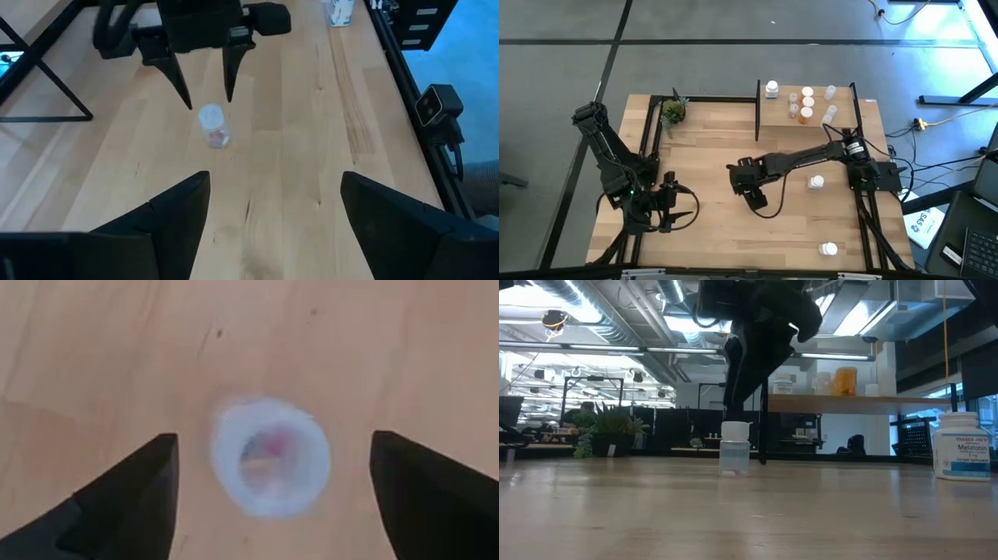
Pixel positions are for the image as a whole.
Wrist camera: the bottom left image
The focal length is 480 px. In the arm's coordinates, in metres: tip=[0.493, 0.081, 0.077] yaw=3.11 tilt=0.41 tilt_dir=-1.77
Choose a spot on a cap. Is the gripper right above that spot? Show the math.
Cap: pixel (270, 455)
Going straight down, the gripper lands at: (252, 431)
Offset right in the image ~ 0.007 m
Offset up in the image ~ -0.010 m
Image right, in the arm's axes = (cos(yaw), sin(yaw)) = (cos(3.11), sin(3.11)) = (-1.000, 0.032)
Image up, in the arm's axes = (-sin(yaw), cos(yaw)) = (-0.032, -1.000)
Move = offset right * image right + offset up * image up = 0.007 * (-1.000, 0.032) + (-0.010) * (-0.032, -1.000) = (-0.007, 0.010) m
Target = tip + move = (0.493, 0.081) + (-0.007, 0.010) = (0.486, 0.091) m
Length of the move = sqrt((-0.007)**2 + 0.010**2) = 0.012 m
Lined up (within 0.02 m)? 0.012 < 0.02, so yes
